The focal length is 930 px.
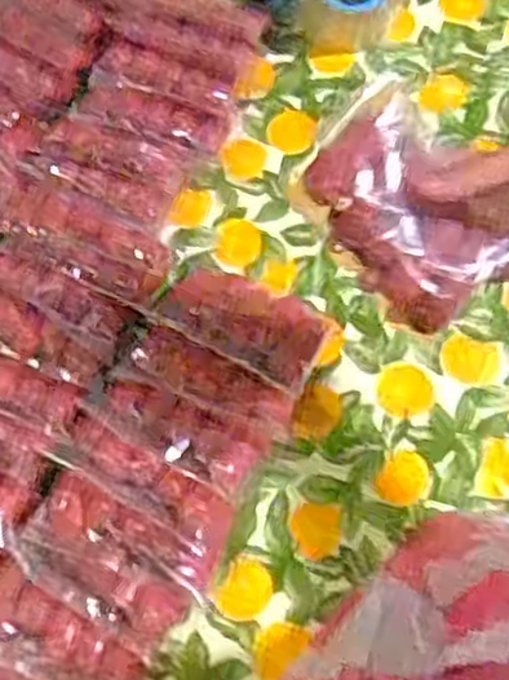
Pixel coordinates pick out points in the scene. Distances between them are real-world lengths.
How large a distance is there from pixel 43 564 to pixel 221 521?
0.134 metres

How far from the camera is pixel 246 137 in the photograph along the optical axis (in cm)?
85.7

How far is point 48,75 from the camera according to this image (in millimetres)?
816

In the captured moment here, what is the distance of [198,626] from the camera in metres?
0.733

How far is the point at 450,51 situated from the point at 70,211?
1.312 feet

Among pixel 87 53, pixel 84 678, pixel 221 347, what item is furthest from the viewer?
pixel 87 53

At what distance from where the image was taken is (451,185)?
561 millimetres

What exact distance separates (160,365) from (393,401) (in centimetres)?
19.9

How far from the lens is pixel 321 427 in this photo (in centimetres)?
78.1

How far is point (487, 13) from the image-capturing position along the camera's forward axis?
0.893m

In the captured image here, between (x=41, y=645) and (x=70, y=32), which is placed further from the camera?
(x=70, y=32)

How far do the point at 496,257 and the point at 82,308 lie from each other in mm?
327

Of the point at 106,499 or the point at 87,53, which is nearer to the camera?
the point at 106,499

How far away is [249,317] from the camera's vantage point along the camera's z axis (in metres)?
0.767

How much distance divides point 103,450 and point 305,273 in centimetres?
23.7

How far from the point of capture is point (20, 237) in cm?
74.9

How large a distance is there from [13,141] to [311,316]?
0.980 ft

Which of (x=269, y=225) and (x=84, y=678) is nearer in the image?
(x=84, y=678)

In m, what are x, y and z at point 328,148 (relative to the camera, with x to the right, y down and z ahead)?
(0.046, -0.117, 0.567)

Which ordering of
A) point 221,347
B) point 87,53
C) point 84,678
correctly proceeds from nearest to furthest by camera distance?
point 84,678
point 221,347
point 87,53

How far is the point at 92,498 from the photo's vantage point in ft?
2.300

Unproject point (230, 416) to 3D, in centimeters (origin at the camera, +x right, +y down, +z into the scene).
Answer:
(-1.9, 5.8, 72.1)

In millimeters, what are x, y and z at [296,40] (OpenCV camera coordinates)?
(41, -285, 871)
